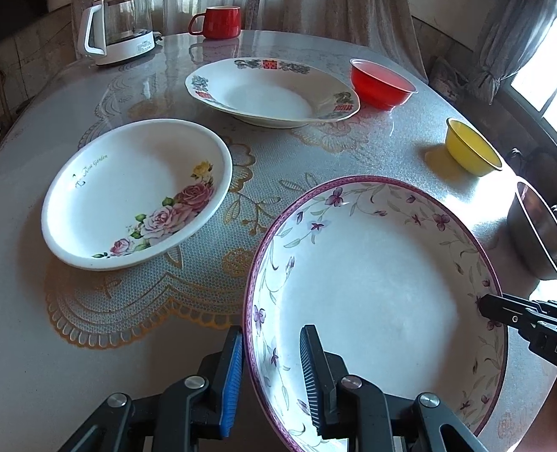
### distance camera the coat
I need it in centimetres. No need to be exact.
I'd need a view that shows the coat, and this one doesn't.

### Point to a red plastic bowl.
<382, 83>

### Find a yellow bowl. Give the pixel, then the depth in centimetres.
<471, 148>, 27 cm

### Compute the norm of the vector from point <288, 287> to point <324, 72>. I need it in centimetres. No need to be exact.
The estimated distance from point <324, 72> to point <288, 287> is 31 cm.

